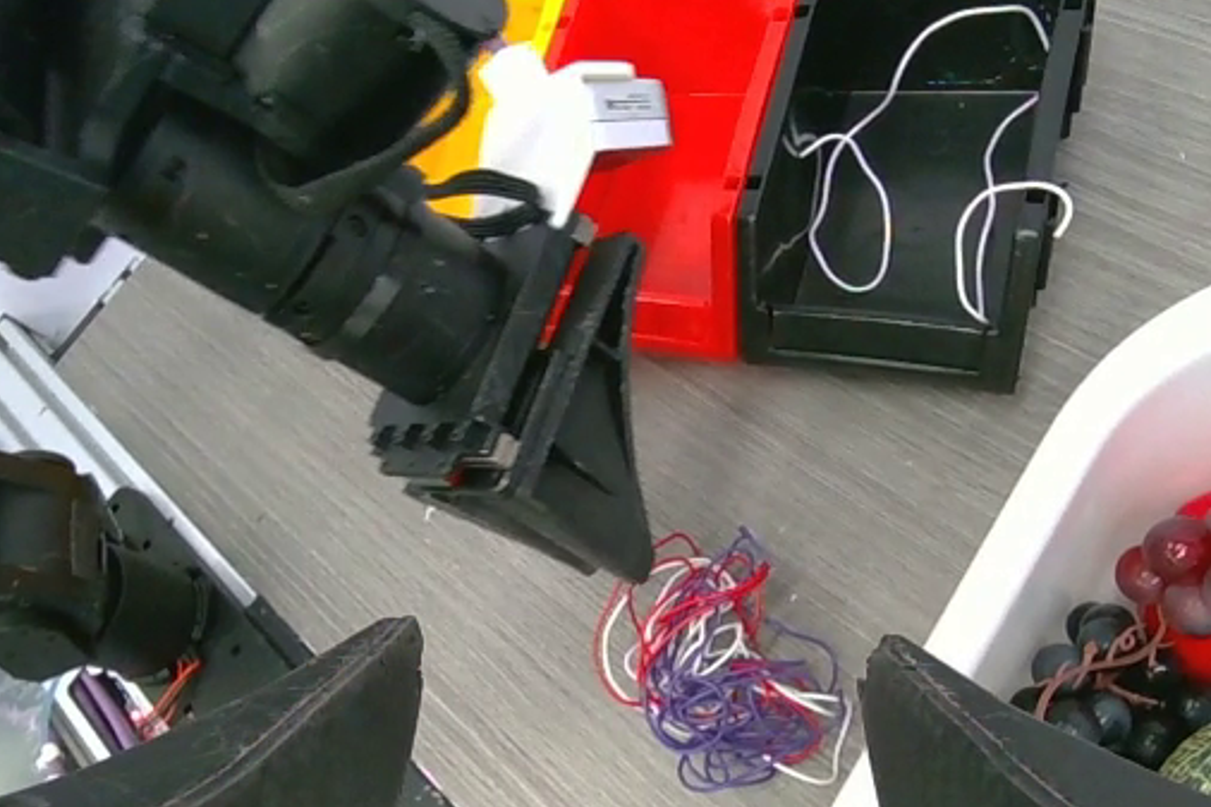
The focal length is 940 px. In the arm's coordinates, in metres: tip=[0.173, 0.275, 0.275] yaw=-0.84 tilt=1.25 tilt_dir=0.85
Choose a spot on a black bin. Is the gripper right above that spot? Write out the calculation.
Black bin: pixel (939, 144)
Where the gripper would land: (865, 796)
Error right in the picture ≈ 0.061 m
Error up in the picture ≈ 0.303 m
Picture right, in the arm's axes = (cos(yaw), sin(yaw)) = (cos(-0.84), sin(-0.84)) = (0.667, -0.745)
Picture up, in the arm's axes = (-sin(yaw), cos(yaw)) = (0.745, 0.667)
Move = error right * picture right + error up * picture up = 0.061 * (0.667, -0.745) + 0.303 * (0.745, 0.667) = (0.266, 0.157) m
New position = tip + move = (0.173, 0.275) + (0.266, 0.157) = (0.439, 0.432) m
Distance to move = sqrt(0.266^2 + 0.157^2) = 0.309 m
Lined up (within 0.02 m)? 0.309 >= 0.02, so no
